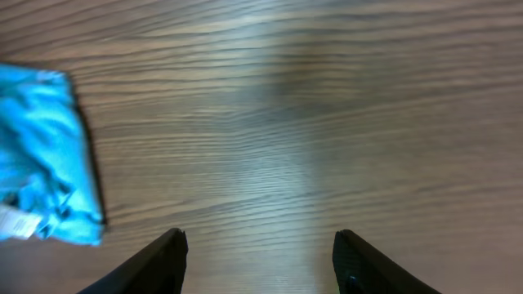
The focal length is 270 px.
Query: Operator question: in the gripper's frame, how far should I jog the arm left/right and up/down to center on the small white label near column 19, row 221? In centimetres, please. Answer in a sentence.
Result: It's 24.1 cm to the left and 10.7 cm down.
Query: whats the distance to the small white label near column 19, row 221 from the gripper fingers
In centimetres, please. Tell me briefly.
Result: approx 29.6 cm
